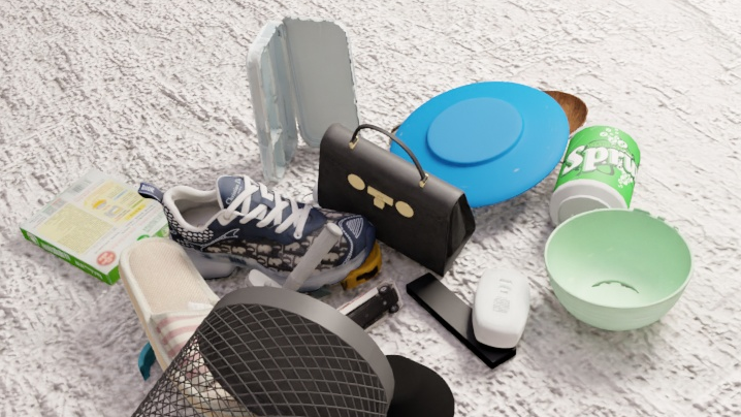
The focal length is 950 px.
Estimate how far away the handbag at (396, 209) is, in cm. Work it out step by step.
Opposite edges: (319, 144), (472, 234)
Physical size across the view ≈ 19.4 cm
Size in the image = √((472 - 319)² + (234 - 144)²) = 178 px
Distance = focal length × physical size / size in the image = 950 × 19.4 / 178 = 103.5 cm
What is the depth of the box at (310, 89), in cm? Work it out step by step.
Opposite edges: (260, 32), (281, 178)
Physical size across the view ≈ 18.5 cm
Size in the image = √((281 - 260)² + (178 - 32)²) = 148 px
Distance = focal length × physical size / size in the image = 950 × 18.5 / 148 = 118.8 cm
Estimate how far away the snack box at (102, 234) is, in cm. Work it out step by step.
Opposite edges: (57, 257), (137, 185)
Physical size across the view ≈ 13.6 cm
Size in the image = √((137 - 57)² + (257 - 185)²) = 108 px
Distance = focal length × physical size / size in the image = 950 × 13.6 / 108 = 119.6 cm
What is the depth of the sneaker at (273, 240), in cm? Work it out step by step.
Opposite edges: (142, 197), (372, 225)
Physical size across the view ≈ 26.2 cm
Size in the image = √((372 - 142)² + (225 - 197)²) = 232 px
Distance = focal length × physical size / size in the image = 950 × 26.2 / 232 = 107.3 cm
